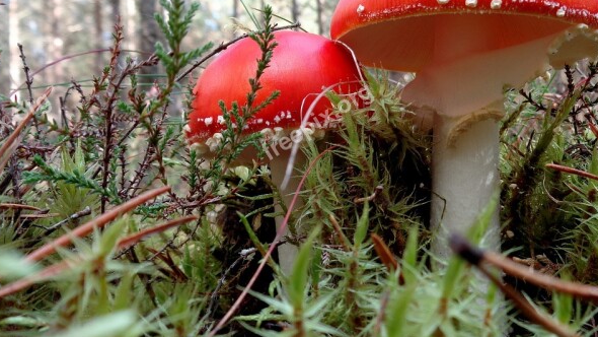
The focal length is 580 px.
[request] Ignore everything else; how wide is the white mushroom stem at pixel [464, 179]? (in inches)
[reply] Around 1.0 inches across.
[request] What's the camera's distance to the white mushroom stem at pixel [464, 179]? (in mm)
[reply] Somewhere near 215 millimetres.
